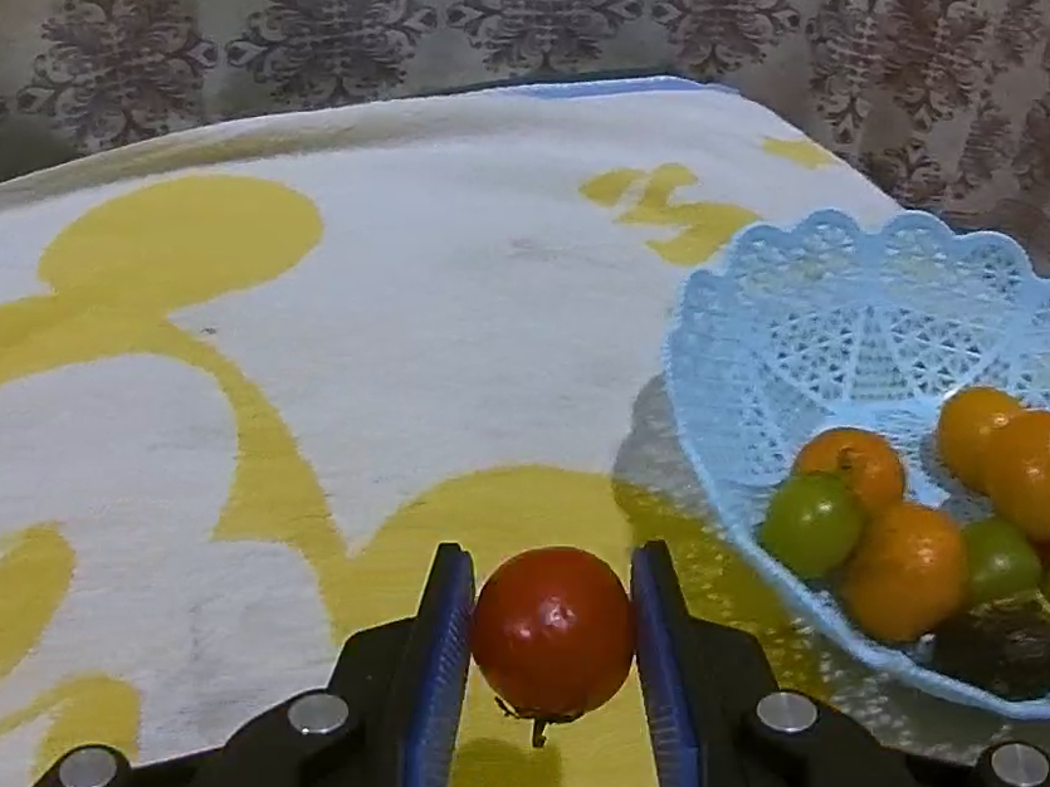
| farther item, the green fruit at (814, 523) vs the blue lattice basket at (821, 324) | the blue lattice basket |
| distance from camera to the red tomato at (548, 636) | 110 mm |
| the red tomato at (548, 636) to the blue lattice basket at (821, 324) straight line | 219 mm |
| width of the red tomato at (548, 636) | 26 mm |
